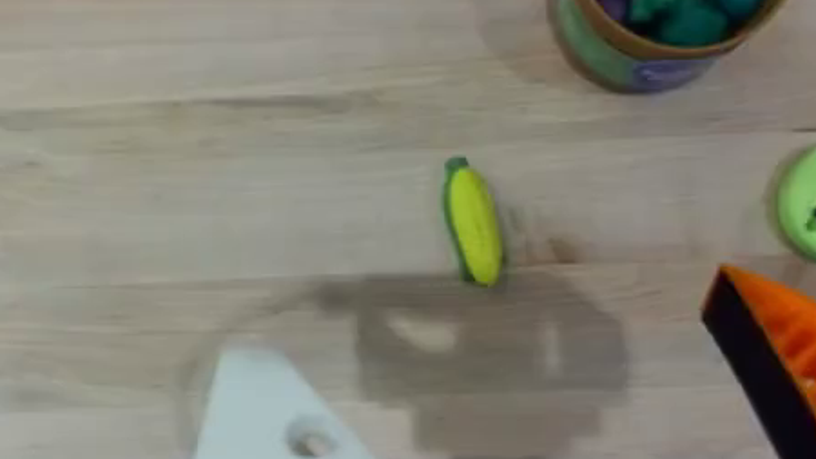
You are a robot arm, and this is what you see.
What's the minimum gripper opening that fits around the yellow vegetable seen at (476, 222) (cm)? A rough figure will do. 4 cm
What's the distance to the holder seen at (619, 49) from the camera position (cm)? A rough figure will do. 45 cm
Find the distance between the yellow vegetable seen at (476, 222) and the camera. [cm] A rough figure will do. 48 cm
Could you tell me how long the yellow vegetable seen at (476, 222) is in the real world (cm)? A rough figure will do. 10 cm
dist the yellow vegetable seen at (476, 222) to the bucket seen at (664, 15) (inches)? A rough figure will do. 7 in
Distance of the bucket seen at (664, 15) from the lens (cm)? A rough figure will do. 45 cm
